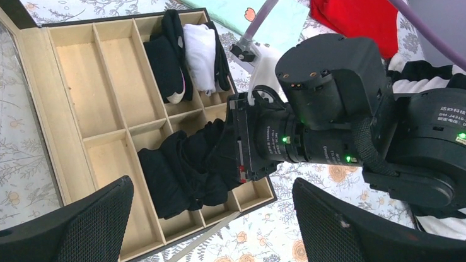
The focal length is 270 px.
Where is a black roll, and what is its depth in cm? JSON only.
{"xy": [166, 62], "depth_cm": 38.7}
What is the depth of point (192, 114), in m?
0.41
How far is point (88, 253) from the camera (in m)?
0.10
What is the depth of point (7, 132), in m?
0.36
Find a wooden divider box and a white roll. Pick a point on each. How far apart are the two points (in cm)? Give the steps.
Wooden divider box: pixel (45, 119), depth ≈ 32.3 cm
White roll: pixel (199, 49), depth ≈ 39.5 cm
Gap in the image plane ≈ 21.1 cm
Depth gap = 39.5 - 32.3 = 7.2 cm
Distance = sqrt(gap in the image plane^2 + depth gap^2) = sqrt(21.1^2 + 7.2^2) = 22.3 cm
